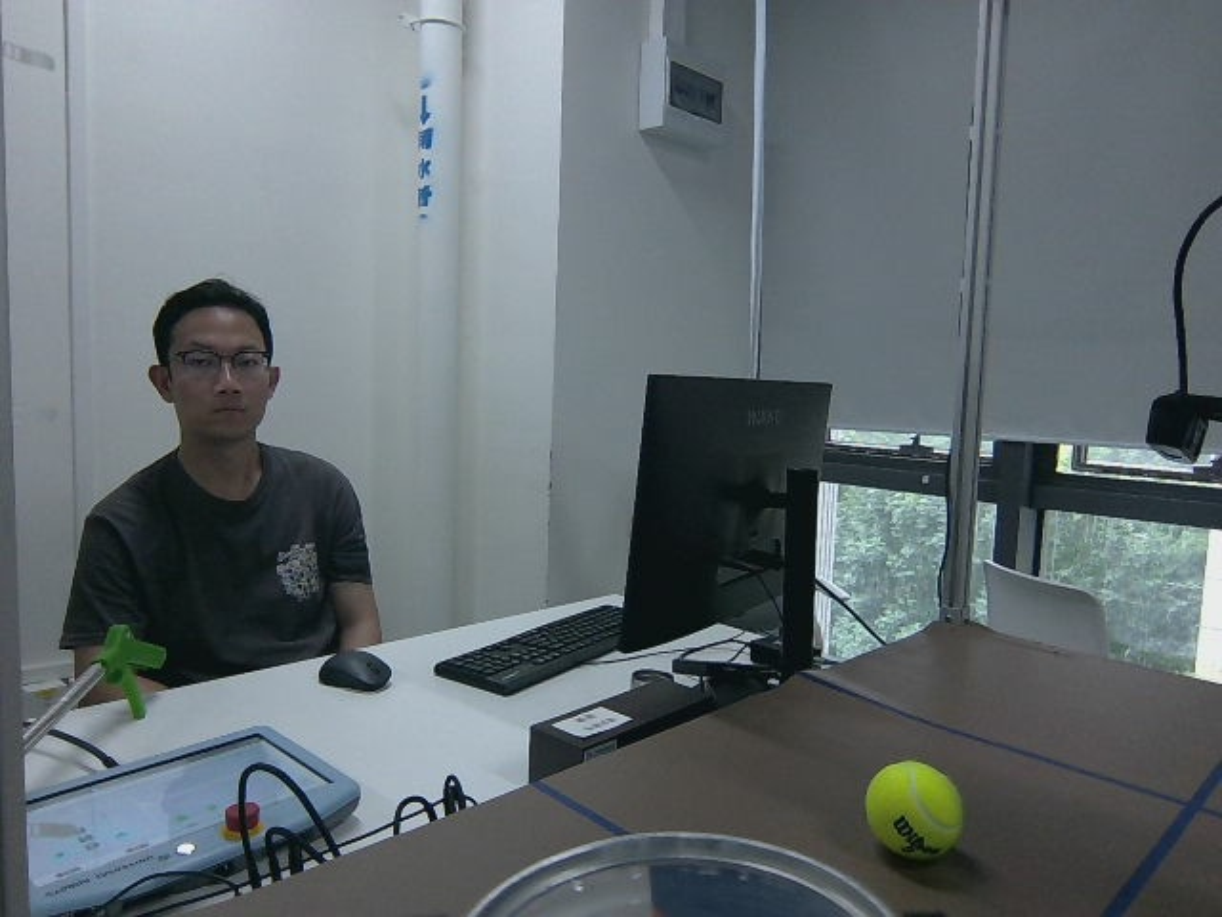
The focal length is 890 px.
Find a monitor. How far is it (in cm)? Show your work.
Position in the image: (732, 447)
Opposite edges: (718, 621), (734, 379)
Apparent size = sqrt((734 - 718)**2 + (621 - 379)**2) = 243 px
True size ~ 31.7 cm
Depth = focal length * true size / apparent size = 890 * 31.7 / 243 = 116.1 cm
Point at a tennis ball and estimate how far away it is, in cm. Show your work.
Position in the image: (913, 807)
Opposite edges: (865, 810), (963, 810)
Apparent size = 963 - 865 = 98 px
True size ~ 6.8 cm
Depth = focal length * true size / apparent size = 890 * 6.8 / 98 = 61.8 cm
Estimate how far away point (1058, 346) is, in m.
2.408
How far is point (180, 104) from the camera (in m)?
2.300
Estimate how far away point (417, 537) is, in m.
2.633
